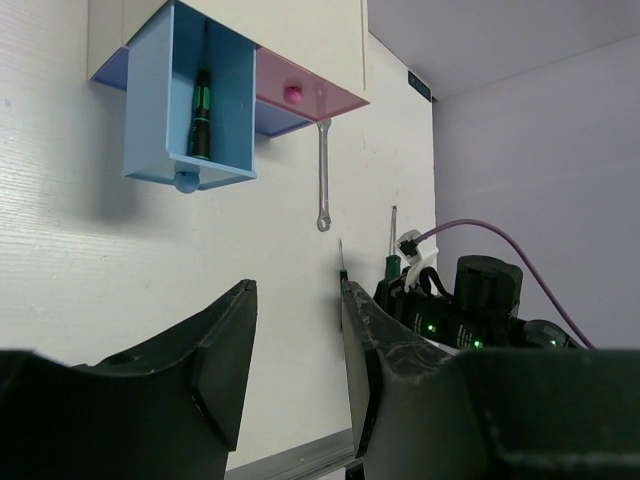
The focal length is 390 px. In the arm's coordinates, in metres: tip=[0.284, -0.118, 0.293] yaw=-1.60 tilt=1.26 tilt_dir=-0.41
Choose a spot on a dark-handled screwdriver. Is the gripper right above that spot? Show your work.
Dark-handled screwdriver: pixel (201, 134)
Going straight down, the gripper lands at: (56, 305)
Error right in the image ≈ 0.063 m
Error up in the image ≈ 0.145 m
Image right, in the arm's axes = (cos(yaw), sin(yaw)) = (cos(-1.60), sin(-1.60)) = (-0.029, -1.000)
Image up, in the arm's axes = (-sin(yaw), cos(yaw)) = (1.000, -0.029)
Move = error right × image right + error up × image up = 0.063 × (-0.029, -1.000) + 0.145 × (1.000, -0.029) = (0.143, -0.067) m
New position = tip + move = (0.284, -0.118) + (0.143, -0.067) = (0.427, -0.185) m
Distance to move = √(0.143² + (-0.067)²) = 0.158 m
Lined up (within 0.02 m)? 0.158 ≥ 0.02, so no
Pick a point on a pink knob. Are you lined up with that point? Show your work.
Pink knob: pixel (292, 95)
Going straight down, the gripper lands at: (56, 305)
Error right in the image ≈ 0.141 m
Error up in the image ≈ 0.206 m
Image right, in the arm's axes = (cos(yaw), sin(yaw)) = (cos(-1.60), sin(-1.60)) = (-0.029, -1.000)
Image up, in the arm's axes = (-sin(yaw), cos(yaw)) = (1.000, -0.029)
Move = error right × image right + error up × image up = 0.141 × (-0.029, -1.000) + 0.206 × (1.000, -0.029) = (0.202, -0.147) m
New position = tip + move = (0.284, -0.118) + (0.202, -0.147) = (0.486, -0.265) m
Distance to move = √(0.202² + (-0.147)²) = 0.250 m
Lined up (within 0.02 m)? 0.250 ≥ 0.02, so no
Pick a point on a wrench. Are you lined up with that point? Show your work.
Wrench: pixel (323, 210)
Going straight down, the gripper lands at: (56, 305)
Error right in the image ≈ 0.333 m
Error up in the image ≈ 0.153 m
Image right, in the arm's axes = (cos(yaw), sin(yaw)) = (cos(-1.60), sin(-1.60)) = (-0.029, -1.000)
Image up, in the arm's axes = (-sin(yaw), cos(yaw)) = (1.000, -0.029)
Move = error right × image right + error up × image up = 0.333 × (-0.029, -1.000) + 0.153 × (1.000, -0.029) = (0.143, -0.337) m
New position = tip + move = (0.284, -0.118) + (0.143, -0.337) = (0.427, -0.455) m
Distance to move = √(0.143² + (-0.337)²) = 0.366 m
Lined up (within 0.02 m)? 0.366 ≥ 0.02, so no
